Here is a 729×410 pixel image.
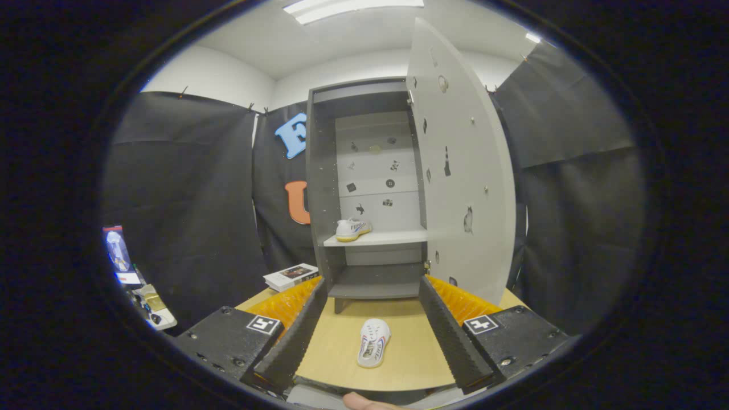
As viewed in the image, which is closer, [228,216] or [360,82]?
[360,82]

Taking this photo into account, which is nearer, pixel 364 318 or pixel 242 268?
pixel 364 318

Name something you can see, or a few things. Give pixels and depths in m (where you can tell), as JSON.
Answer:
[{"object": "book", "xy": [290, 276], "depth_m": 0.755}, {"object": "wooden table", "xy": [421, 353]}, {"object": "grey shoe cabinet", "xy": [322, 188], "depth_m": 0.638}]

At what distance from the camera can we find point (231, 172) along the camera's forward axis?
90.2 centimetres

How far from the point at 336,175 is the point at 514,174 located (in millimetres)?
1047

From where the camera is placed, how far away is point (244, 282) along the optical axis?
0.909m

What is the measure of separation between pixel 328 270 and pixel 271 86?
2.407 metres

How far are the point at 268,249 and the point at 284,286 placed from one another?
582 mm

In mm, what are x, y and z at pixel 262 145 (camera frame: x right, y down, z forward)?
(-766, -509, 1070)

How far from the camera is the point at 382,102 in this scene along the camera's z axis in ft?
2.077

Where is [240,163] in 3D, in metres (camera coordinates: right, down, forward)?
(-0.868, -0.343, 0.964)

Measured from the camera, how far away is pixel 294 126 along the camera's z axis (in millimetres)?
1041

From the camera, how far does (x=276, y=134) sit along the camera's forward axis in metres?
1.063

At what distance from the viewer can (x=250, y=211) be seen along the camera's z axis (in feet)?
3.496

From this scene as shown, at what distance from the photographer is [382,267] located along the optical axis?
79.1 cm

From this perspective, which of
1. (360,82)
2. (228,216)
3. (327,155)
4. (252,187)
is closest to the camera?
(360,82)

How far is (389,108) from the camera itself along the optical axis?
27.25 inches

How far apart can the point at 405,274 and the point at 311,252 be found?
645 mm
